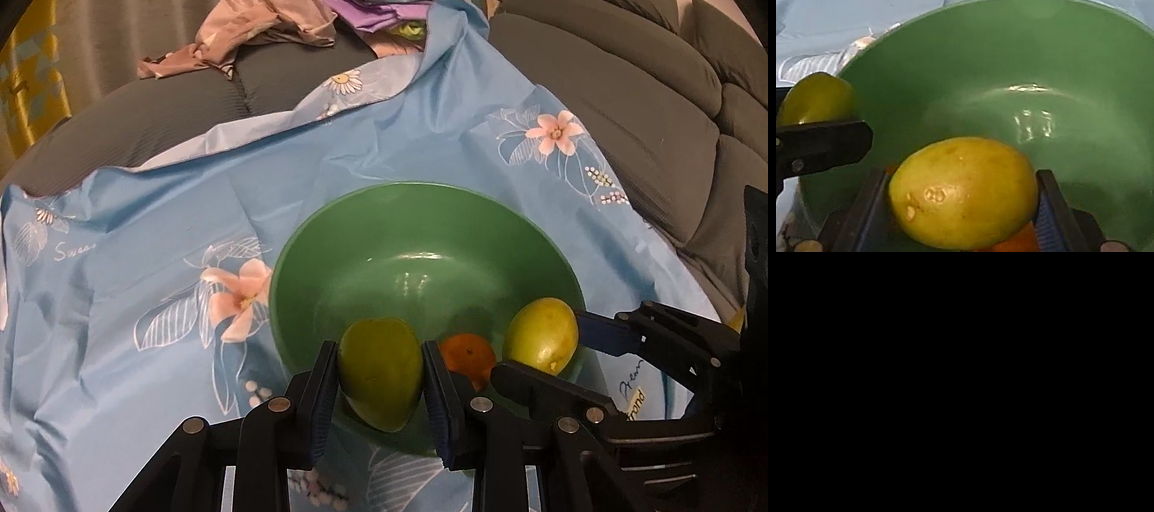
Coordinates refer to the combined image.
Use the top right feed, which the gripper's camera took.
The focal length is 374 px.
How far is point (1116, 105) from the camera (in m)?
0.23
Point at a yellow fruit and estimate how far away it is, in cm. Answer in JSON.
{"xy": [963, 192], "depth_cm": 9.7}
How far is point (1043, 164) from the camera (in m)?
0.23
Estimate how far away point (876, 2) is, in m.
0.47
